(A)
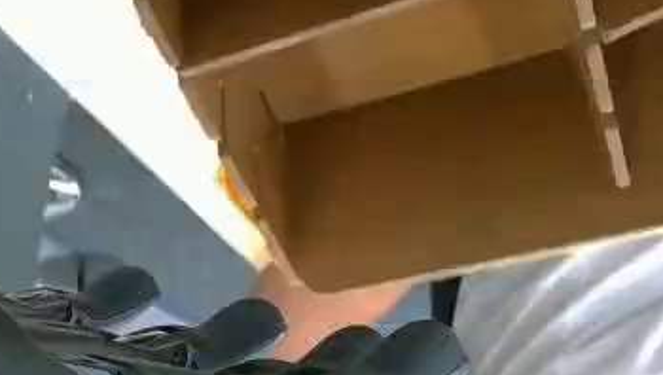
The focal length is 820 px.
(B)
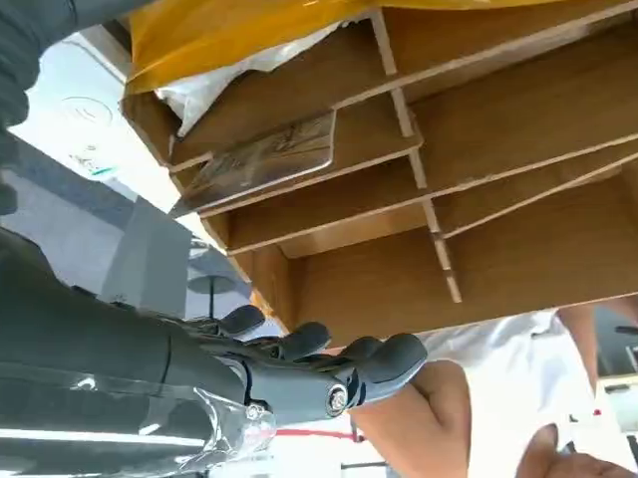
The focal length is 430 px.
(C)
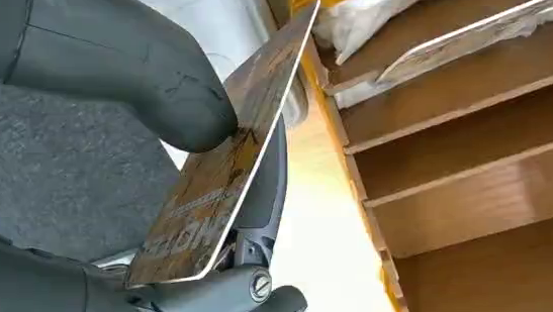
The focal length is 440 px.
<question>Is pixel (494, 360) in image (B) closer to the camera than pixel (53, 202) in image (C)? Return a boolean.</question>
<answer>True</answer>
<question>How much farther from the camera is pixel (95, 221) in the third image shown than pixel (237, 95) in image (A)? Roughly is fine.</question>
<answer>1.05 metres.</answer>
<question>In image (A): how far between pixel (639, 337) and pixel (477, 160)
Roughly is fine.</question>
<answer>About 0.56 metres.</answer>
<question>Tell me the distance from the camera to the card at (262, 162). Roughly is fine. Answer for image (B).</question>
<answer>About 0.14 metres.</answer>
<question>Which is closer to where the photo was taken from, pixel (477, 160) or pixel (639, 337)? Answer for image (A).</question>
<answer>Pixel (477, 160).</answer>
